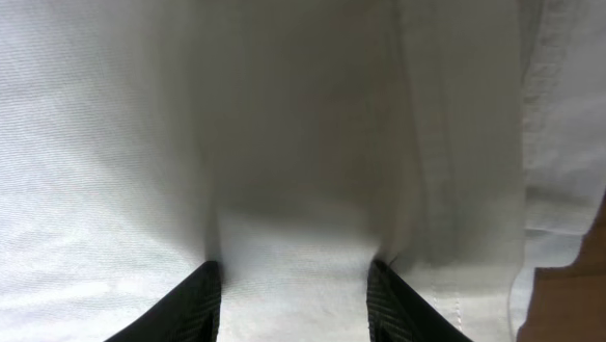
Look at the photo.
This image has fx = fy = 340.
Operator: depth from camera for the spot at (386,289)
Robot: About 0.078 m
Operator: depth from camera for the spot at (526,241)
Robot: About 0.089 m
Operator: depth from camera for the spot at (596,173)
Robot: About 0.079 m
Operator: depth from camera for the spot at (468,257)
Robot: About 0.091 m
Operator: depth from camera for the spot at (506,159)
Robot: About 0.079 m
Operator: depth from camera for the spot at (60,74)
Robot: About 0.073 m
